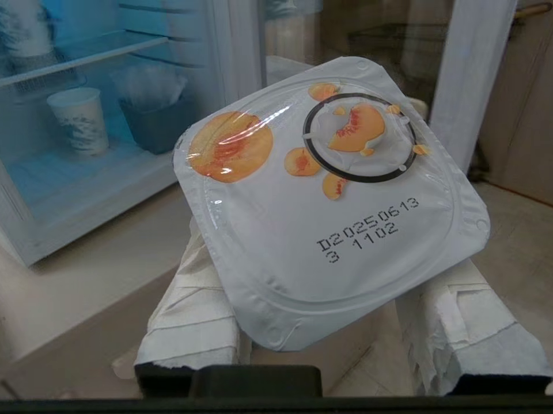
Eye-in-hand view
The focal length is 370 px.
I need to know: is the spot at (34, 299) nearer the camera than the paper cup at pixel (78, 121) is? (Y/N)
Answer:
Y
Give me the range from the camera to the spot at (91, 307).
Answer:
43.1 cm, roughly.
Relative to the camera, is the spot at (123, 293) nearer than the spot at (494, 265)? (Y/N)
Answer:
Y
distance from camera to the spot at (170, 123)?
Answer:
That's 57.8 cm.
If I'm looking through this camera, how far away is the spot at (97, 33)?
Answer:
Looks like 63.5 cm.
